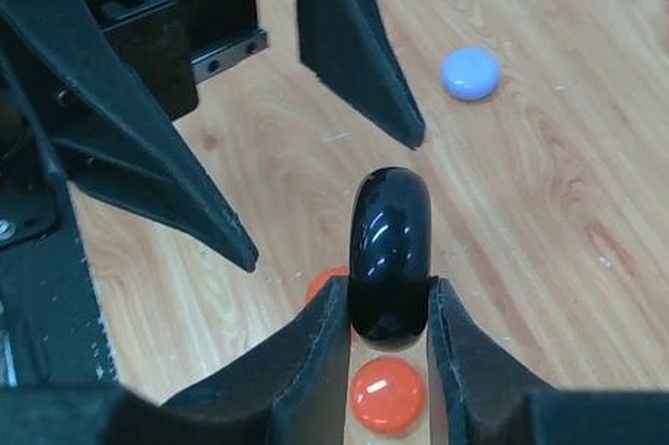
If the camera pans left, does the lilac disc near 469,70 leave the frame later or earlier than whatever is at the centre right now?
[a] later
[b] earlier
[b]
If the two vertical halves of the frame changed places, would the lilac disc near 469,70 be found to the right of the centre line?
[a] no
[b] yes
[a]
